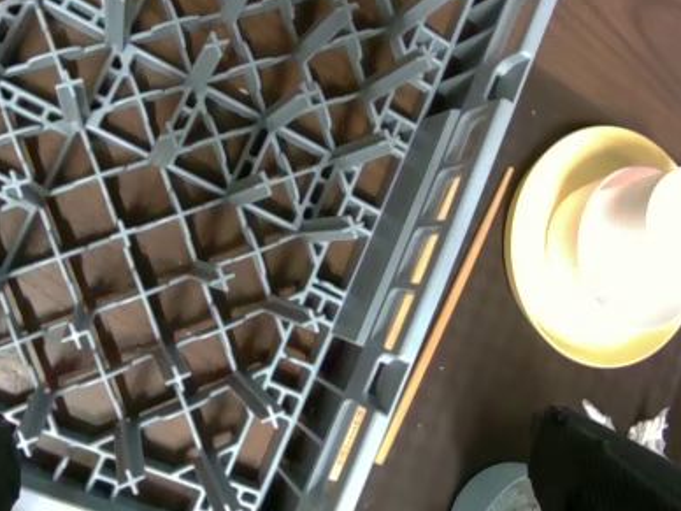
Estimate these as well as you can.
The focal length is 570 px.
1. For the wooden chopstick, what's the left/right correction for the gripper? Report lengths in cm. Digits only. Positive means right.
17.2
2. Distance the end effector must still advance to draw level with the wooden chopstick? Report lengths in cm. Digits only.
32.4
